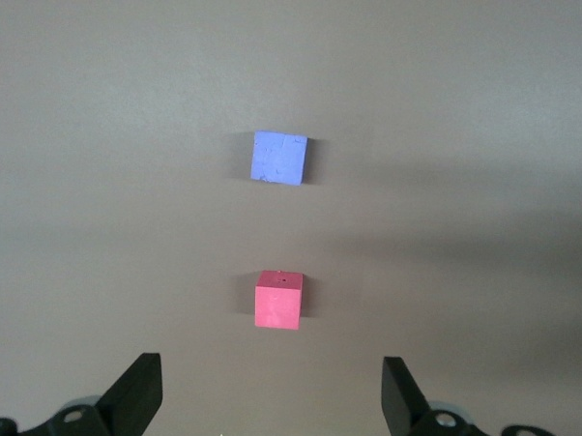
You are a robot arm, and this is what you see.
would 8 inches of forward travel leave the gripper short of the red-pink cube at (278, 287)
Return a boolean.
true
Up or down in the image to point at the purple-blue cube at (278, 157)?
up
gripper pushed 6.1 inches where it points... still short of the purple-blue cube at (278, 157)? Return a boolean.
true
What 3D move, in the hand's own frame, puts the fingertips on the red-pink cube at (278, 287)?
left 0.5 inches, down 1.4 inches and forward 13.0 inches
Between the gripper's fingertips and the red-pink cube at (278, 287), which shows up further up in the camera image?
the red-pink cube at (278, 287)
